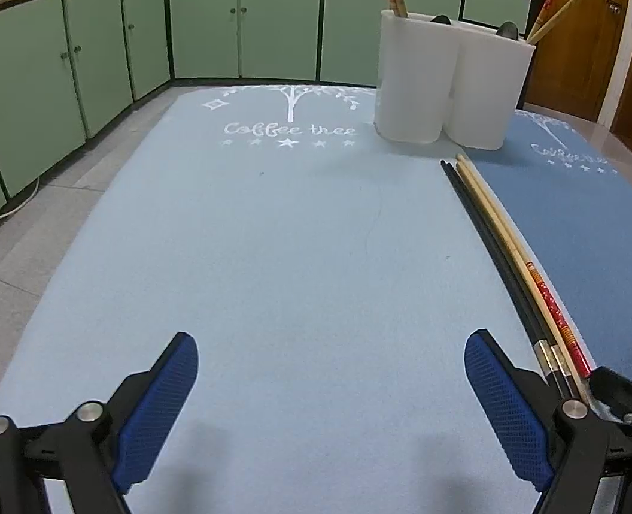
> Find the depth of the surface at (331, 116). In inches, please. Number only.
14.8
> how much further back is the surface at (303, 4) compared to the surface at (294, 284)
In inches, please. Number only.
55.1
> 90 inches — is the surface at (33, 121) closer than that to the camera? True or false?
true
